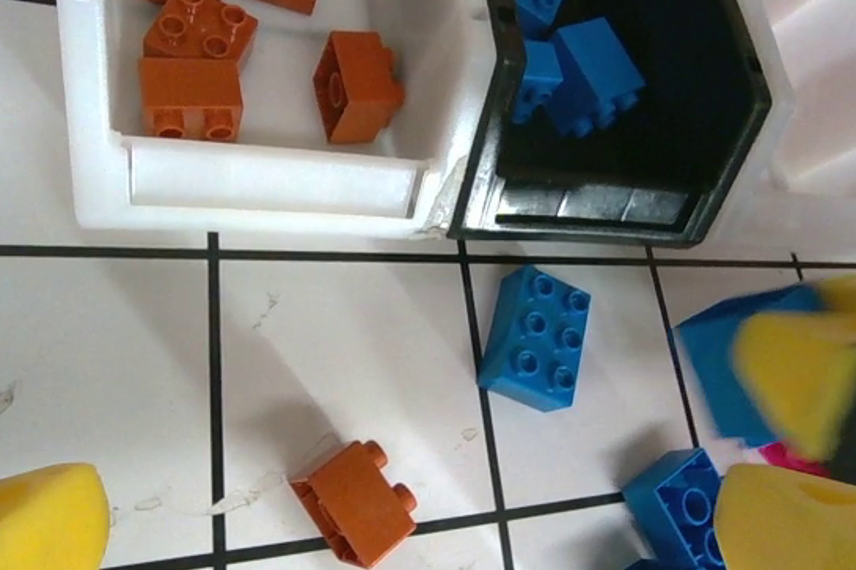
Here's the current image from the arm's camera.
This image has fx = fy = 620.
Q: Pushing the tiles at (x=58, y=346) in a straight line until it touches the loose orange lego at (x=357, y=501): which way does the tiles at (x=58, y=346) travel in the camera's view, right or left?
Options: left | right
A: right
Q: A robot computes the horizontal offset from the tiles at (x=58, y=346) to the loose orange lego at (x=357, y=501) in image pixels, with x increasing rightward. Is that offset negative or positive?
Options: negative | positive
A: positive
